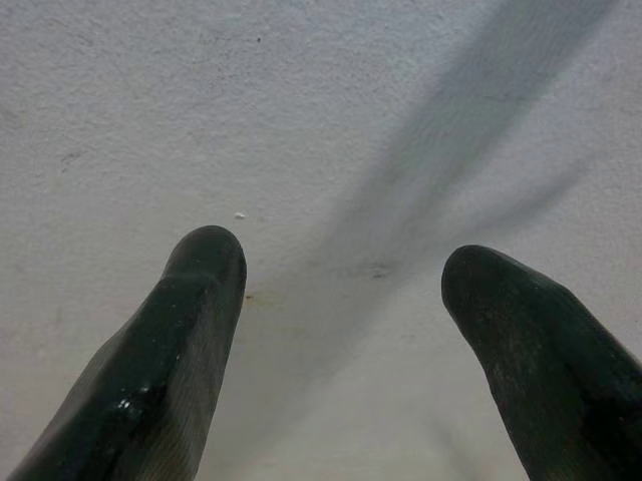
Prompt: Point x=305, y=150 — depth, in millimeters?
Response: 192

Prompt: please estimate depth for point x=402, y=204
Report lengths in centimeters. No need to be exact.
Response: 22

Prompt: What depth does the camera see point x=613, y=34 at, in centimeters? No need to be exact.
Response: 17

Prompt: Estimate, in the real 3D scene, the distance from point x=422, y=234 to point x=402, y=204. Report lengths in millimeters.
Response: 26

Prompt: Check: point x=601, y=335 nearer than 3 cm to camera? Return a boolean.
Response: False

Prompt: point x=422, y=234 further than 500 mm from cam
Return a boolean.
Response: False

